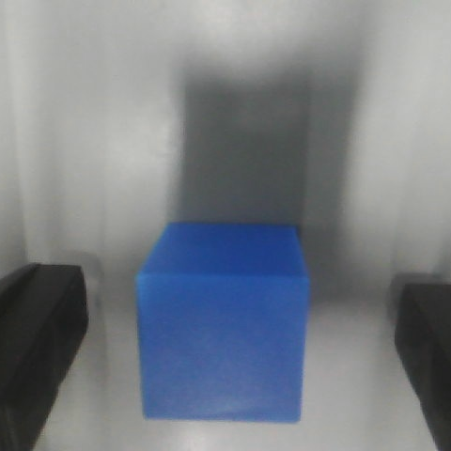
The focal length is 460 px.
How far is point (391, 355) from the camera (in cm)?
14.0
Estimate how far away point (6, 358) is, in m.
0.087
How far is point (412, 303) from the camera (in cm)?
11.8
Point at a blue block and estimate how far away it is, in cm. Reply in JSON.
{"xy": [224, 321], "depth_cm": 9.4}
